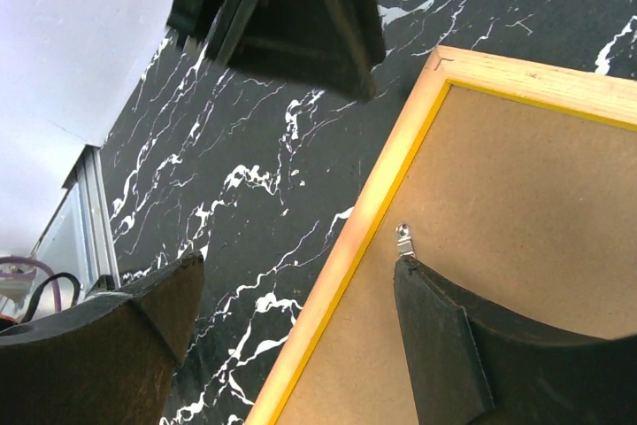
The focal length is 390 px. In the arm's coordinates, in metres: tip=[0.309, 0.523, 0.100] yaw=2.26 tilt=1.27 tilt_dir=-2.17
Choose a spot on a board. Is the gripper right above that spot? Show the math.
Board: pixel (529, 174)
Where the gripper would land: (383, 278)
Error right in the picture ≈ 0.074 m
Error up in the picture ≈ 0.036 m
Picture right, in the arm's axes = (cos(yaw), sin(yaw)) = (cos(2.26), sin(2.26)) = (-0.636, 0.772)
Picture up, in the arm's axes = (-sin(yaw), cos(yaw)) = (-0.772, -0.636)
Move = error right * picture right + error up * picture up = 0.074 * (-0.636, 0.772) + 0.036 * (-0.772, -0.636) = (-0.075, 0.034) m
Goal = tip + move = (0.309, 0.523) + (-0.075, 0.034) = (0.234, 0.557) m
Distance to move = sqrt((-0.075)^2 + 0.034^2) = 0.082 m
Lined up (within 0.02 m)? 0.082 >= 0.02, so no
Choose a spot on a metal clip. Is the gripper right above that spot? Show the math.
Metal clip: pixel (402, 230)
Where the gripper would land: (383, 278)
Error right in the picture ≈ 0.013 m
Error up in the picture ≈ 0.023 m
Picture right, in the arm's axes = (cos(yaw), sin(yaw)) = (cos(2.26), sin(2.26)) = (-0.636, 0.772)
Picture up, in the arm's axes = (-sin(yaw), cos(yaw)) = (-0.772, -0.636)
Move = error right * picture right + error up * picture up = 0.013 * (-0.636, 0.772) + 0.023 * (-0.772, -0.636) = (-0.026, -0.005) m
Goal = tip + move = (0.309, 0.523) + (-0.026, -0.005) = (0.283, 0.518) m
Distance to move = sqrt((-0.026)^2 + (-0.005)^2) = 0.026 m
Lined up (within 0.02 m)? 0.026 >= 0.02, so no
